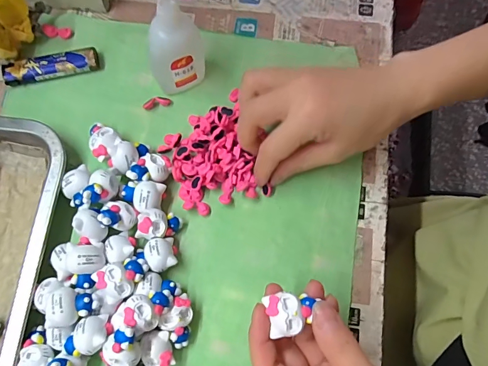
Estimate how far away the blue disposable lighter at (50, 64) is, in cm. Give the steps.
Edge pixels: (2, 77), (99, 57)
Physical size ~ 8.5 cm
Apparent size = sqrt((99 - 2)**2 + (77 - 57)**2) = 99 px
Focal length ~ 360 px
Depth = focal length * physical size / apparent size = 360 * 8.5 / 99 = 30.9 cm
